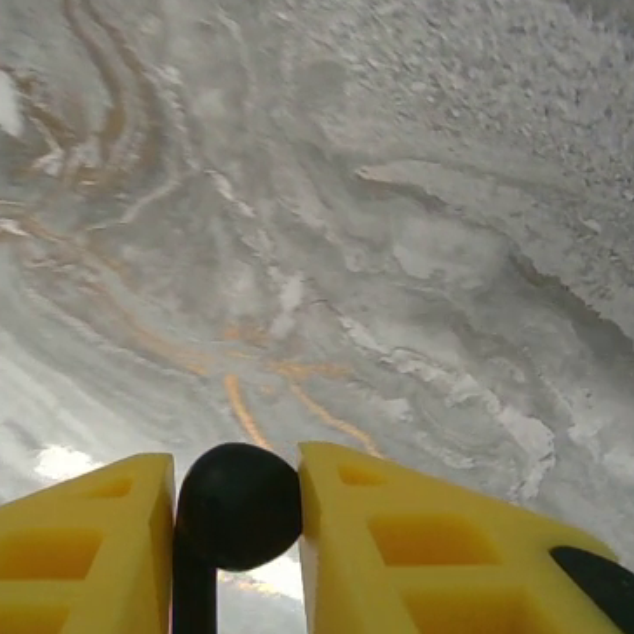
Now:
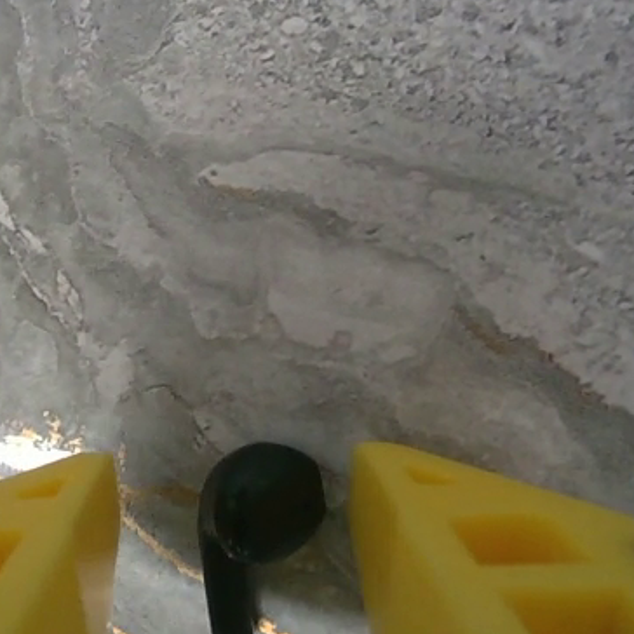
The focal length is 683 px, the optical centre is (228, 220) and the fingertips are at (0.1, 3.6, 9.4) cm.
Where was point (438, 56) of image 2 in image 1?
[504, 108]
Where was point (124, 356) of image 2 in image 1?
[299, 281]
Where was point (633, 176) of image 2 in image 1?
[619, 181]
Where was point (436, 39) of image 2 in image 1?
[503, 98]
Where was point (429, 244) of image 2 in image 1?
[494, 218]
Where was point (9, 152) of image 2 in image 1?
[234, 154]
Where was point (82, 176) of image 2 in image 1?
[280, 170]
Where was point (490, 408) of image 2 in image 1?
[528, 319]
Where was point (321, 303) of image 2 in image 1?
[426, 252]
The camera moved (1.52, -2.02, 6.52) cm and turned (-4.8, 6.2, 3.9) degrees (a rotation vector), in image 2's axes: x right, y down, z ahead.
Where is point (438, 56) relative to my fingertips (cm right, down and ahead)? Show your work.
Match in image 1: (504, 108)
Lens distortion: small
Corrected for the turn = (504, 108) rotated by (4.8, -6.2, -3.9) degrees = (416, 38)
Shift in x = 416 − 438 = -22 px
Pixels from centre = 416 − 228 = 188 px
Depth = (focal length × move right − pixels from centre × move ahead) ÷ shift = (683 × 1.52 − 188 × 6.52) ÷ (-22) = (1038.16 − 1225.76) ÷ (-22) = -187.6 ÷ (-22) = 8.5 cm
Right of the camera = (x − centre x) × depth ÷ focal length = (438 − 228) × 8.5 ÷ 683 = 2.6 cm
Down from the camera = (y − centre y) × depth ÷ focal length = (56 − 220) × 8.5 ÷ 683 = -2.0 cm
Offset = (right, down, depth) − fingertips = (2.6, -2.0, 8.5) − (0.1, 3.6, 9.4) = (2.5, -5.6, -0.9) cm
Would the fingertips close on that exact spot? no
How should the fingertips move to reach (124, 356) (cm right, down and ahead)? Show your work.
Match in image 1: (299, 281)
Lens distortion: small
Corrected for the turn = (299, 281) rotated by (4.8, -6.2, -3.9) degrees = (227, 221)
Shift in y = 221 − 356 = -135 px
Pixels from centre = 221 − 220 = 1 px
Depth = (focal length × move down − pixels from centre × move ahead) ÷ shift = (683 × (-2.02) − 1 × 6.52) ÷ (-135) = (-1379.66 − 6.52) ÷ (-135) = -1386.18 ÷ (-135) = 10.3 cm
Right of the camera = (x − centre x) × depth ÷ focal length = (124 − 228) × 10.3 ÷ 683 = -1.6 cm
Down from the camera = (y − centre y) × depth ÷ focal length = (356 − 220) × 10.3 ÷ 683 = 2.1 cm
Offset = (right, down, depth) − fingertips = (-1.6, 2.1, 10.3) − (0.1, 3.6, 9.4) = (-1.7, -1.5, 0.9) cm
Would the fingertips close on that exact spot? no
